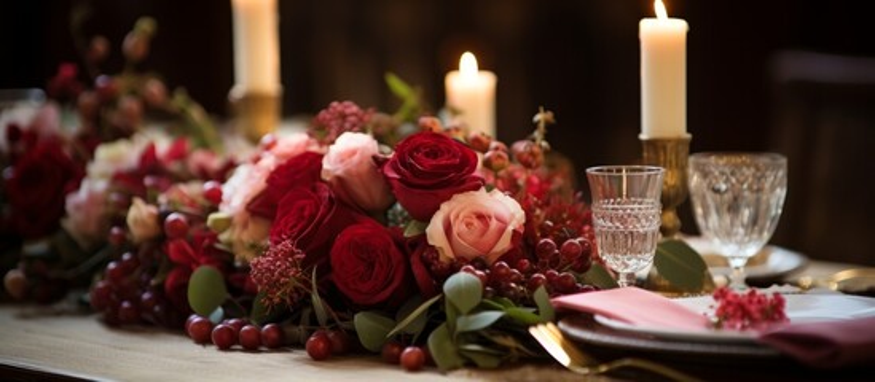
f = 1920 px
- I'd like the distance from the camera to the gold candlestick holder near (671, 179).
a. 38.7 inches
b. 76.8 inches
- b
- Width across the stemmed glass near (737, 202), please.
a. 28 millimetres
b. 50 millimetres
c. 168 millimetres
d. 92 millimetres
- d
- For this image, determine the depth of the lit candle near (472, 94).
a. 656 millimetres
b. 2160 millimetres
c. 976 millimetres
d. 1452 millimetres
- b
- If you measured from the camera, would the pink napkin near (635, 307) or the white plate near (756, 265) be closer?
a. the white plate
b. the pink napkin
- b
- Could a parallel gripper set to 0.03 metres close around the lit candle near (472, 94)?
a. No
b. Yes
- a
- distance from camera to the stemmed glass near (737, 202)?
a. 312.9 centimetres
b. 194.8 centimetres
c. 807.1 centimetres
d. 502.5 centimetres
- b
